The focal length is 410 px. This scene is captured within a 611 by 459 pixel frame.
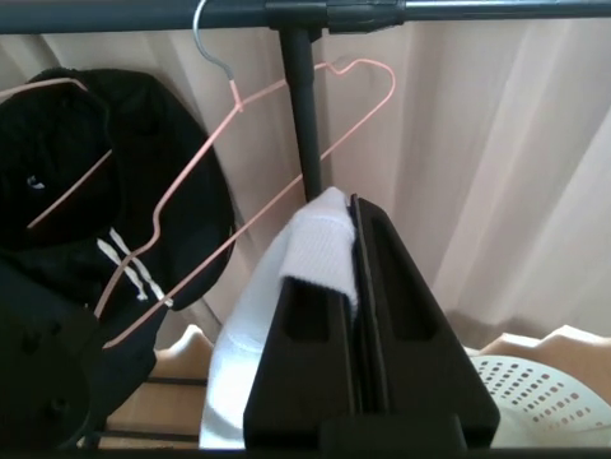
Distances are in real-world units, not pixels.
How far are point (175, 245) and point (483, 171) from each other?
1.770 feet

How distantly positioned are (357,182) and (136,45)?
0.421 m

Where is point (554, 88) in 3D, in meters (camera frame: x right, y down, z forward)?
(0.357, -0.202, 0.576)

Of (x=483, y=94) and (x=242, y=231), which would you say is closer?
(x=483, y=94)

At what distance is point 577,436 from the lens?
0.949 metres

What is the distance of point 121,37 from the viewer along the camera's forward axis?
561 millimetres

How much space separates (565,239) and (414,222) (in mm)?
316

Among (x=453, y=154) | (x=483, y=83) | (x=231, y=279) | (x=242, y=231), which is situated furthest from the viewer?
(x=231, y=279)

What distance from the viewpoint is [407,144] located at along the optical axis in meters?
0.709

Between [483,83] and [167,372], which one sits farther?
[167,372]

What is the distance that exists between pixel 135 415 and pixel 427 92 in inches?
50.25

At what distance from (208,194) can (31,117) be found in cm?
28.8

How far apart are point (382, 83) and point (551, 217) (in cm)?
44.1

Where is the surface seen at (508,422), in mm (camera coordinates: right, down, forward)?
(574, 544, 1135)

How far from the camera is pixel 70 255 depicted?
0.468m

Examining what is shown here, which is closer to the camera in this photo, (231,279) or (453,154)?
(453,154)

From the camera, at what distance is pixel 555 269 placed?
0.930 metres

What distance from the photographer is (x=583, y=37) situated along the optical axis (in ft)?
1.689

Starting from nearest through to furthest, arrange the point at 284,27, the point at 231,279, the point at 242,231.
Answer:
the point at 284,27, the point at 242,231, the point at 231,279

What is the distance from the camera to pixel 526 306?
1.089 metres

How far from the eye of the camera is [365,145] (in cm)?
70.2

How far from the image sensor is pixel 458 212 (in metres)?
0.800

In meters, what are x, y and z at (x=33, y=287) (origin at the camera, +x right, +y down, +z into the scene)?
(-0.306, 0.065, 0.468)
